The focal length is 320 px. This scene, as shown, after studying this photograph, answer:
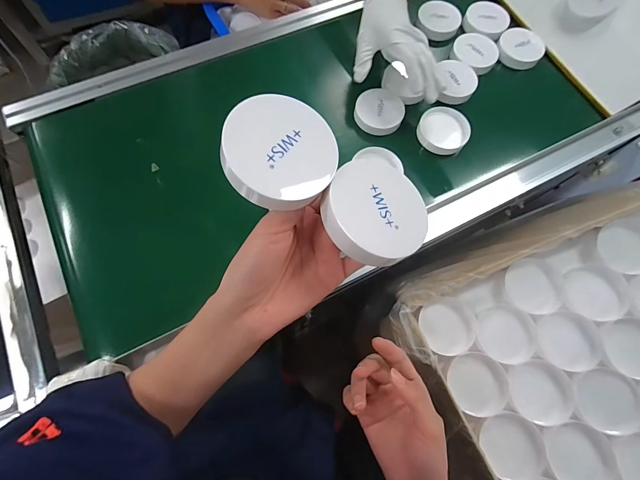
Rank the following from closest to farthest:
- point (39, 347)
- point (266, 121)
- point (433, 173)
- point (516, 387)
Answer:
point (266, 121) → point (39, 347) → point (516, 387) → point (433, 173)

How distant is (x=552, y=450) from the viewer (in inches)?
16.06

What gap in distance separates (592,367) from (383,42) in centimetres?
52.5

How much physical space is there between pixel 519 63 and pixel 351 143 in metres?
0.356

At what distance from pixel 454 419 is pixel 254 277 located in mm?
329

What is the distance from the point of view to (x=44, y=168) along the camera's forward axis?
47.6 centimetres

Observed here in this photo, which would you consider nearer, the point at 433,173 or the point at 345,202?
the point at 345,202

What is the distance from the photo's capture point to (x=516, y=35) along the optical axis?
1.936 feet

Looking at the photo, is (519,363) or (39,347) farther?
(519,363)

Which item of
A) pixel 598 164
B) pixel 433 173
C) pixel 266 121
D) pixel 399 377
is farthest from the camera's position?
pixel 598 164

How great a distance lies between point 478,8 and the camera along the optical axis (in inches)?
24.03

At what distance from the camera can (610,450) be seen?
16.00 inches

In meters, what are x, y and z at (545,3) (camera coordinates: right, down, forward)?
(0.413, -0.435, 0.615)

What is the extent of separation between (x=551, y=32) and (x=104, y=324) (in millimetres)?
880

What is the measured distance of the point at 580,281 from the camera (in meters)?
0.459

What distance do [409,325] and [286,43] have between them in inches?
19.58

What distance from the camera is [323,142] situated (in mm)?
225

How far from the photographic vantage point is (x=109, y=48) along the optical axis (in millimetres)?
972

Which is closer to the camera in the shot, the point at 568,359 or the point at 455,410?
the point at 455,410

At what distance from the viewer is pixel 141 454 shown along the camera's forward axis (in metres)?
0.225

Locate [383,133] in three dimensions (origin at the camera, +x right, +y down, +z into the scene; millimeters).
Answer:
(101, -170, 522)

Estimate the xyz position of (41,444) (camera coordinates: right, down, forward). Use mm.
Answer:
(-194, 142, 218)

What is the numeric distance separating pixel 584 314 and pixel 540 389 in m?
0.117
